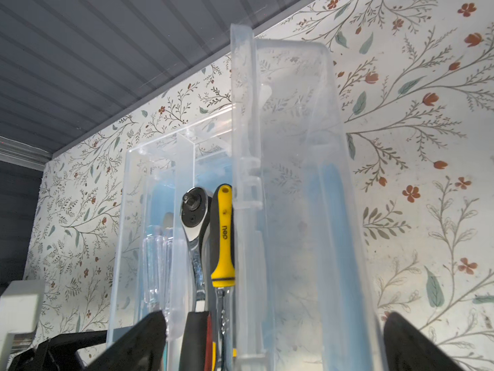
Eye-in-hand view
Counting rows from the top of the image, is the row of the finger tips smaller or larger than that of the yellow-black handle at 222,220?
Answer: Larger.
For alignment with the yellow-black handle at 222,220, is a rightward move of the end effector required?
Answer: no
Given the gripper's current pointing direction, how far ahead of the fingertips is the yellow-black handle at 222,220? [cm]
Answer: Approximately 6.6 cm.
